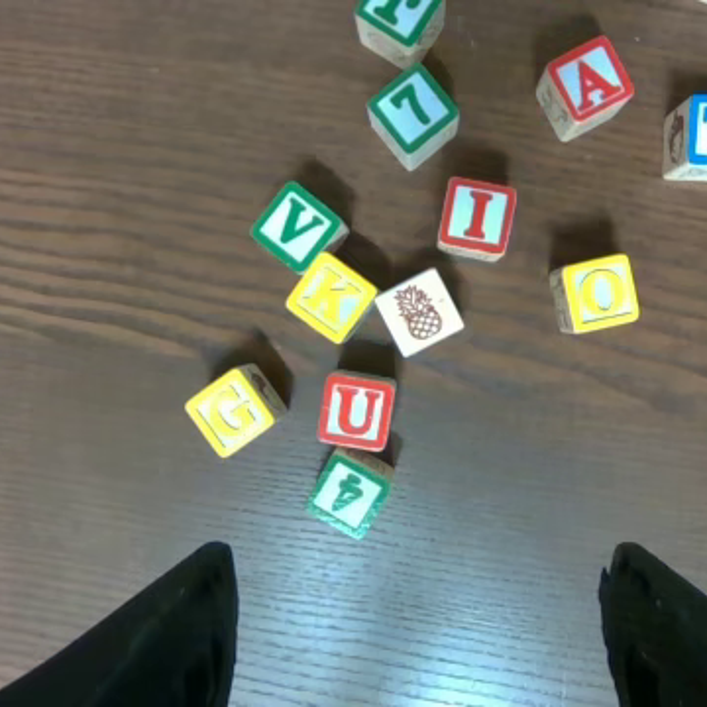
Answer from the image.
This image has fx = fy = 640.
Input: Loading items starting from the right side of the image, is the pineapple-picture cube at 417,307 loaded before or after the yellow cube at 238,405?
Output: before
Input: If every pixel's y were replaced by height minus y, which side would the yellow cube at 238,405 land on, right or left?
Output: left
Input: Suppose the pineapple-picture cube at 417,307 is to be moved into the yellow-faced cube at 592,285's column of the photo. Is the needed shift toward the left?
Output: no
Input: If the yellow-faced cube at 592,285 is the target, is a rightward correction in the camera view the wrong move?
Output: no
